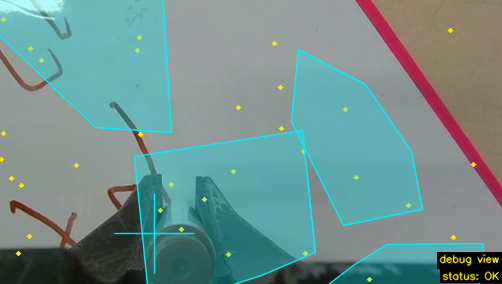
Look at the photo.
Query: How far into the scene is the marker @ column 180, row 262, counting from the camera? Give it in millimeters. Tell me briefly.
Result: Its depth is about 84 millimetres.
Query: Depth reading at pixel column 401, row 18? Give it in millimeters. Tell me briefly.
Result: The depth is 367 millimetres.
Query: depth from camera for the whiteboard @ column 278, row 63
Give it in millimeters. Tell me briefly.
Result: It's about 167 millimetres away.
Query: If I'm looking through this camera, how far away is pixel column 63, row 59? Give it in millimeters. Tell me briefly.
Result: I'd say 145 millimetres.
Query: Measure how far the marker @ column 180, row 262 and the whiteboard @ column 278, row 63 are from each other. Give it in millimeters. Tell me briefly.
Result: Somewhere around 100 millimetres.
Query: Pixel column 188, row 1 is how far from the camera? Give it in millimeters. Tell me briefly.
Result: Depth: 154 millimetres.
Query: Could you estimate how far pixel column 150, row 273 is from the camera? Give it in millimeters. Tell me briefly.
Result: Roughly 81 millimetres.
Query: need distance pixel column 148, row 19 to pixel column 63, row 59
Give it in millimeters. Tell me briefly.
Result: Looks like 33 millimetres.
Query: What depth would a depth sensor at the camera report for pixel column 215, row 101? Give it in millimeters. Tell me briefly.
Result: Around 162 millimetres.
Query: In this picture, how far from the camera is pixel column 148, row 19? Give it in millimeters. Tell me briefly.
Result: Maybe 151 millimetres.
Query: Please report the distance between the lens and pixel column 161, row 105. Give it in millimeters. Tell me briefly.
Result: Depth: 157 millimetres.
